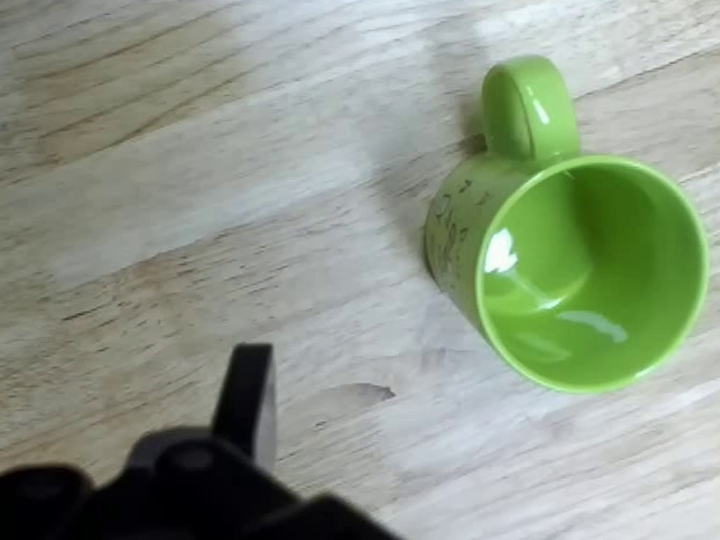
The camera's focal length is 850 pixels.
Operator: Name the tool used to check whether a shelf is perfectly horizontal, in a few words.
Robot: A spirit level
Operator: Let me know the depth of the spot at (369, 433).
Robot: About 405 mm.
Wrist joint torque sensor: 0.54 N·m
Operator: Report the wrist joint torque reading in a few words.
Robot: 0.54 N·m
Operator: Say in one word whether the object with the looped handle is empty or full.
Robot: Empty
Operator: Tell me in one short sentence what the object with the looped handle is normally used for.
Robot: It is used for drinking hot drinks such as coffee or tea.
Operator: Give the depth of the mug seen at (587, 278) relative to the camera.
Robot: About 387 mm.
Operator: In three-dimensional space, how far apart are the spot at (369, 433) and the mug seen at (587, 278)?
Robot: About 125 mm.
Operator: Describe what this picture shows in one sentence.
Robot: A shiny green mug with a dark design on its side sits on a light wooden surface, with part of a black gripper at the lower left.
